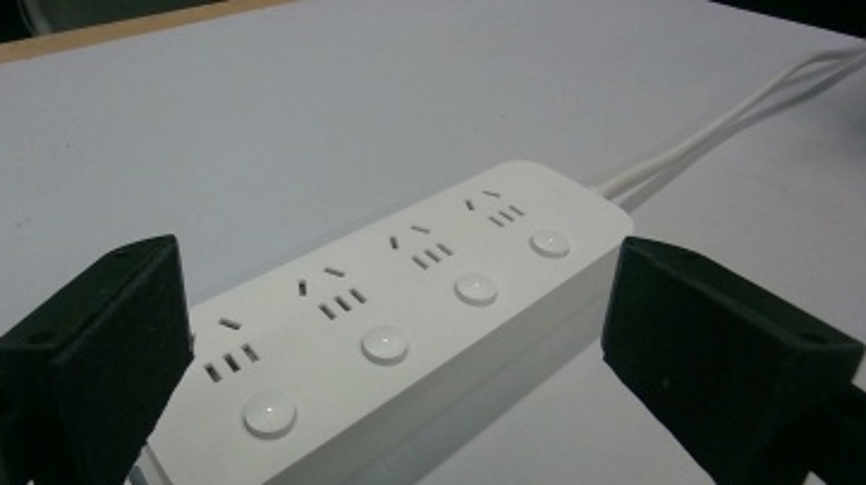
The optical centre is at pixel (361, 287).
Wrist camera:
> Please provide the camera-relative position of the power strip as an (x, y, z) triple in centimetres, using the convention x right, y up, z backward.
(-0.4, -1.8, -16.5)
> Along the camera axes (x right, y up, z backward), how far is the round white button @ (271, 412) from the camera in each direction? Give signed values in centimetres.
(-2.5, -3.5, -14.5)
